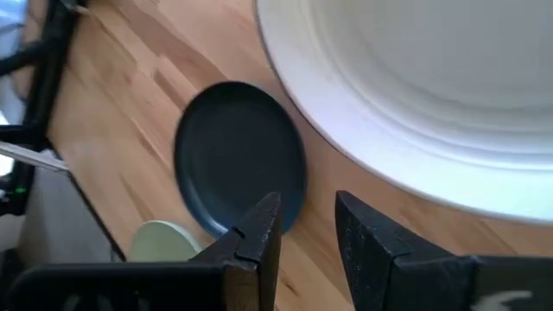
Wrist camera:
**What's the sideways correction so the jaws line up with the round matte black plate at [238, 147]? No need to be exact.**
I'd say 7cm left.

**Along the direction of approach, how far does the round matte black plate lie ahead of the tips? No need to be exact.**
I'd say 24cm.

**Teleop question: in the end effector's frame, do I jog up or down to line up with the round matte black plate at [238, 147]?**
It's down.

